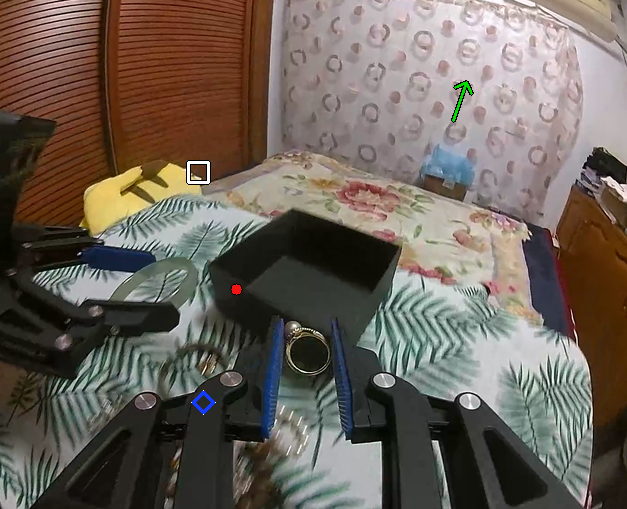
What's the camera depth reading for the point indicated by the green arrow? 1440 mm
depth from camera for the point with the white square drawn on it 1127 mm
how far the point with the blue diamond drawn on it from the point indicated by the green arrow 2123 mm
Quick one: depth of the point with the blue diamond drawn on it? 65 mm
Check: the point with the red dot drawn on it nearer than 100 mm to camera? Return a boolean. False
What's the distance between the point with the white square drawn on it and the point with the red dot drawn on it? 1091 mm
